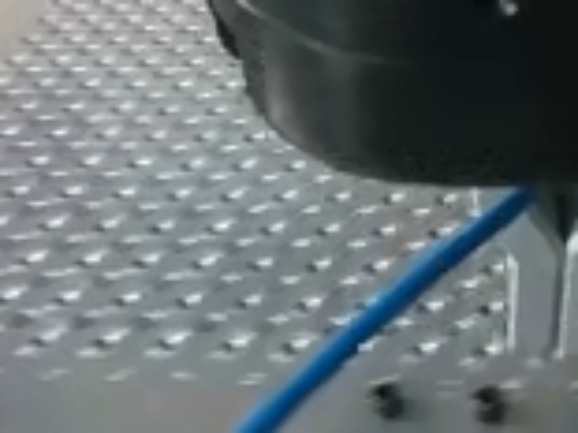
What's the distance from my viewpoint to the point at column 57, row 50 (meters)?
around 0.539 m
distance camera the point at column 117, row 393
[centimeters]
around 34.9 cm
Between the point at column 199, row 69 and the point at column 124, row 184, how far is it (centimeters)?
around 8.8 cm
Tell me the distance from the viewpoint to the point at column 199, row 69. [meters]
around 0.510 m
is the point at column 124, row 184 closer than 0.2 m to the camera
nope
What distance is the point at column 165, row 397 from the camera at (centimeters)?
around 34.4 cm
